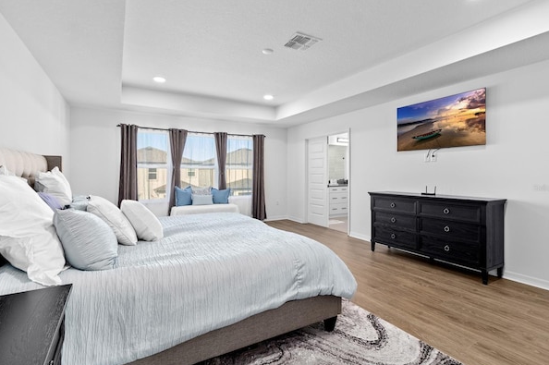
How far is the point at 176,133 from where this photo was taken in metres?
5.81

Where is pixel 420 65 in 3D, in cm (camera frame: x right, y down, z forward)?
(174, -139, 342)

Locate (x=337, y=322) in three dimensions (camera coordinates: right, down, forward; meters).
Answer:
(0.50, 1.11, 2.25)

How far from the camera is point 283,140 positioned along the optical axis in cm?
731

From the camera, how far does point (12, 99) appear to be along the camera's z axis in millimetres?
2291

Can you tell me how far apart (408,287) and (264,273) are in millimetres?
1954

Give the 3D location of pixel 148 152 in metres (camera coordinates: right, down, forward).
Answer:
(-2.53, -0.59, 5.67)

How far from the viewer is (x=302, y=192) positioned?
6.92m

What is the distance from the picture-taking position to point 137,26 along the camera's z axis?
9.35 feet

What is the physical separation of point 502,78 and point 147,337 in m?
4.27

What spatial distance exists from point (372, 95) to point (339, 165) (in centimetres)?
454

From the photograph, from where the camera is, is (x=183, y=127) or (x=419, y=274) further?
(x=183, y=127)

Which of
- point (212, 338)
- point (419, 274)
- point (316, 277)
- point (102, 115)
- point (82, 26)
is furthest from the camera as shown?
point (102, 115)

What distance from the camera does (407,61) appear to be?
3571 mm

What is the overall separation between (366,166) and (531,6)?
2.94 meters

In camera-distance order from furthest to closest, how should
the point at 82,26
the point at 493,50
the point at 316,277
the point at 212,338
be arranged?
the point at 493,50 → the point at 82,26 → the point at 316,277 → the point at 212,338

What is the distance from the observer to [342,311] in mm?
2410

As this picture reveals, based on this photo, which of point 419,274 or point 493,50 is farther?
point 419,274

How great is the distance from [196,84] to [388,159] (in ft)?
11.2

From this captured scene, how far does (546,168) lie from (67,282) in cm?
422

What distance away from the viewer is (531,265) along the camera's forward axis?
3082 millimetres

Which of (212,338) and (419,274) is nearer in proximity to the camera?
(212,338)

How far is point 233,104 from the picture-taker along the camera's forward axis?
580 cm
